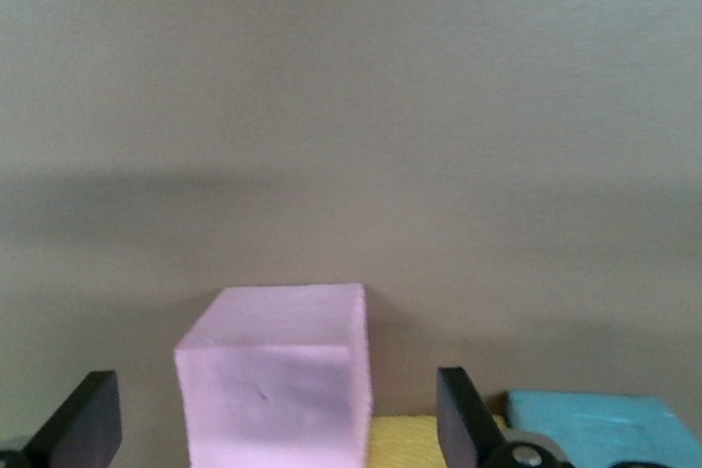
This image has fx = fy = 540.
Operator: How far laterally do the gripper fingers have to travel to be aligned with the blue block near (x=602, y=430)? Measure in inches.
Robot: About 4.8in right, I think.
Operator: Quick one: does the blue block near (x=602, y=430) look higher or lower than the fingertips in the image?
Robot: The blue block near (x=602, y=430) is lower in the image.
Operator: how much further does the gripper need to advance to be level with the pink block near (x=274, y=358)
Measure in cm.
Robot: The pink block near (x=274, y=358): 2.5cm.
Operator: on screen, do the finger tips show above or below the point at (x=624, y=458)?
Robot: In the 2D image, the finger tips are above the point at (x=624, y=458).
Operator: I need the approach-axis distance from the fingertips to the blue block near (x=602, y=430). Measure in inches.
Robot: That'd be 1.5in.
